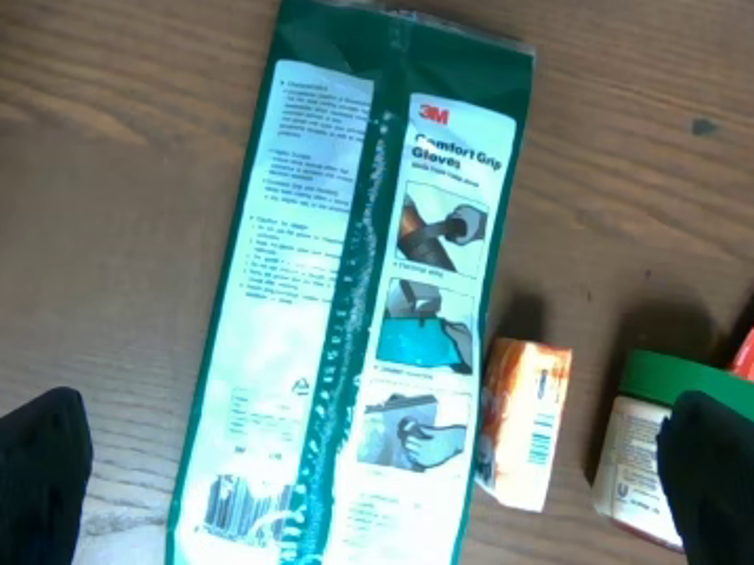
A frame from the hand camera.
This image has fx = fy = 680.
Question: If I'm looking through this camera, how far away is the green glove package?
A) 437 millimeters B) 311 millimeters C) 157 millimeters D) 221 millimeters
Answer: B)

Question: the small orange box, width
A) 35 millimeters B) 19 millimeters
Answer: A)

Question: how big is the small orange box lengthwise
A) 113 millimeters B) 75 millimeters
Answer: B)

